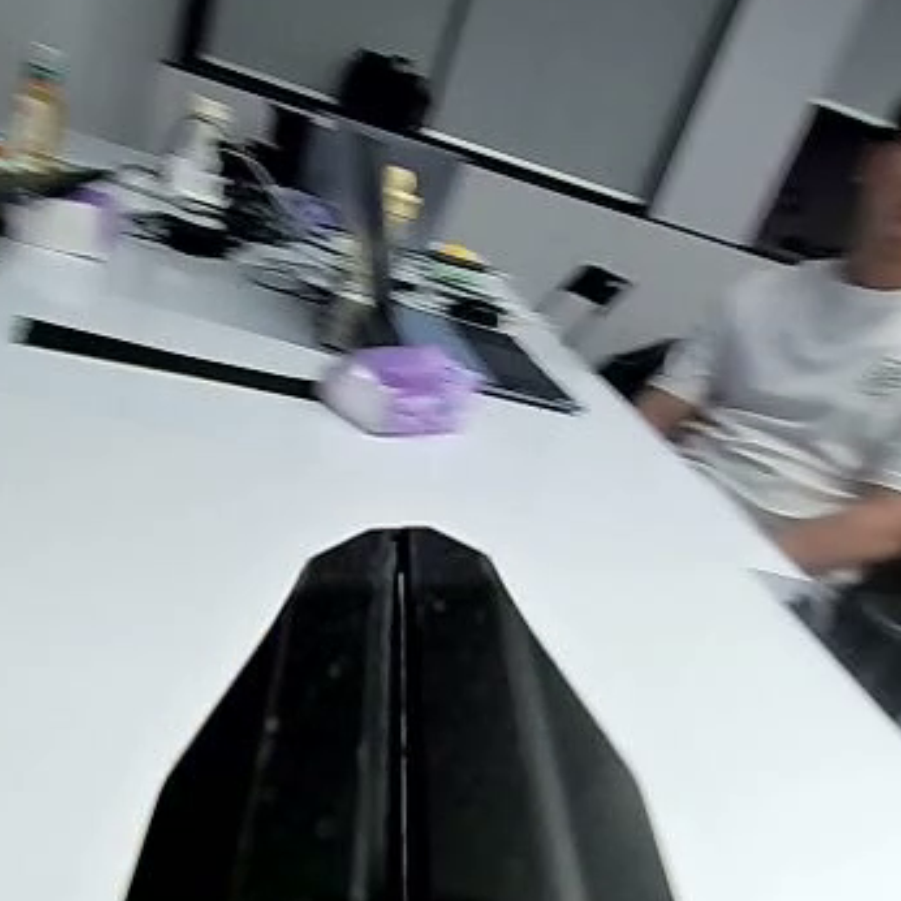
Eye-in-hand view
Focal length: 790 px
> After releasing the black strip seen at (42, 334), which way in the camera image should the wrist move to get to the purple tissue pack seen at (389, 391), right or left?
Right.
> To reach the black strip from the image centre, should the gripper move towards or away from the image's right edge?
Away from.
